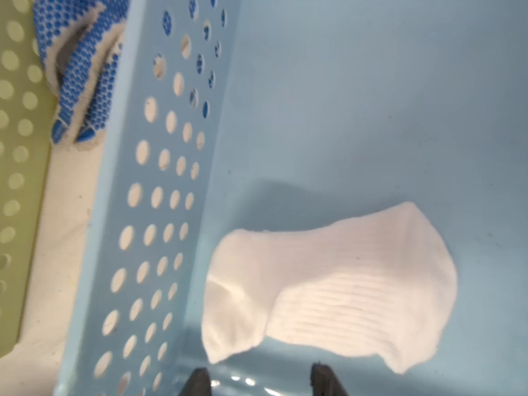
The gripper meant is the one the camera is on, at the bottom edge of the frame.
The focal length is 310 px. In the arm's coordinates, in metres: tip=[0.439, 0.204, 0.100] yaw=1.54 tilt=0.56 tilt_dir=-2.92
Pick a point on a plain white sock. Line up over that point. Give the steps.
Plain white sock: pixel (328, 283)
Going straight down, the gripper lands at: (279, 327)
Error right in the image ≈ 0.024 m
Error up in the image ≈ 0.022 m
Image right, in the arm's axes = (cos(yaw), sin(yaw)) = (cos(1.54), sin(1.54)) = (0.031, 1.000)
Image up, in the arm's axes = (-sin(yaw), cos(yaw)) = (-1.000, 0.031)
Move = error right × image right + error up × image up = 0.024 × (0.031, 1.000) + 0.022 × (-1.000, 0.031) = (-0.021, 0.025) m
Goal = tip + move = (0.439, 0.204) + (-0.021, 0.025) = (0.418, 0.229) m
Length of the move = √((-0.021)² + 0.025²) = 0.033 m
Lined up to begin with (within 0.02 m)? 0.033 ≥ 0.02, so no
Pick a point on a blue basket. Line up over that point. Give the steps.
Blue basket: pixel (159, 180)
Going straight down, the gripper lands at: (279, 327)
Error right in the image ≈ -0.045 m
Error up in the image ≈ 0.065 m
Image right, in the arm's axes = (cos(yaw), sin(yaw)) = (cos(1.54), sin(1.54)) = (0.031, 1.000)
Image up, in the arm's axes = (-sin(yaw), cos(yaw)) = (-1.000, 0.031)
Move = error right × image right + error up × image up = -0.045 × (0.031, 1.000) + 0.065 × (-1.000, 0.031) = (-0.066, -0.043) m
Goal = tip + move = (0.439, 0.204) + (-0.066, -0.043) = (0.373, 0.161) m
Length of the move = √((-0.066)² + (-0.043)²) = 0.079 m
Lined up to begin with (within 0.02 m)? 0.079 ≥ 0.02, so no
